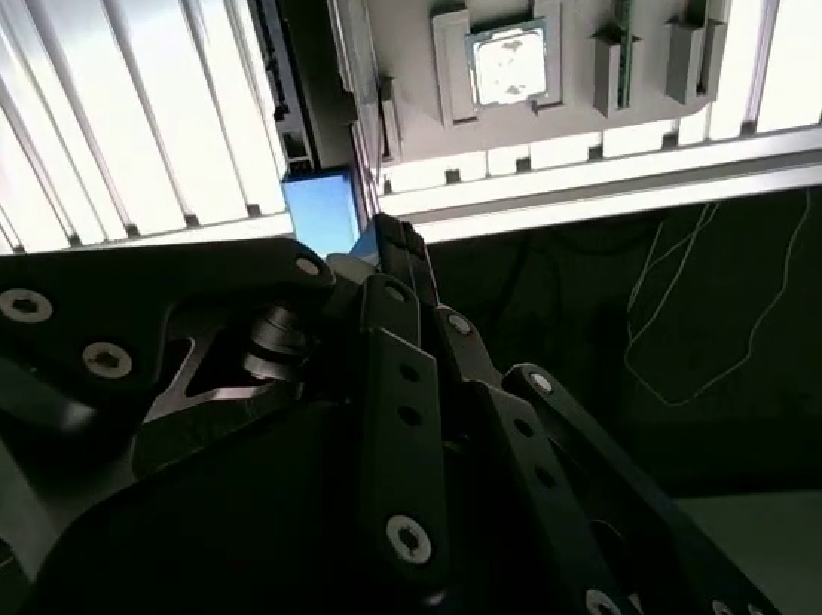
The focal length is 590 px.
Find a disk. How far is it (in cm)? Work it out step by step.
Position in the image: (318, 214)
Endpoints: (292, 216), (355, 207)
Size in pixels = √((355 − 292)² + (216 − 207)²) = 64 px
Physical size ≈ 2.0 cm
Depth = focal length × physical size / size in pixels = 590 × 2.0 / 64 = 18.4 cm
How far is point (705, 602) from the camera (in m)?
0.081
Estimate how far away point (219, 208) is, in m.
0.355
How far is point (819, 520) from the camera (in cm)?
154.0
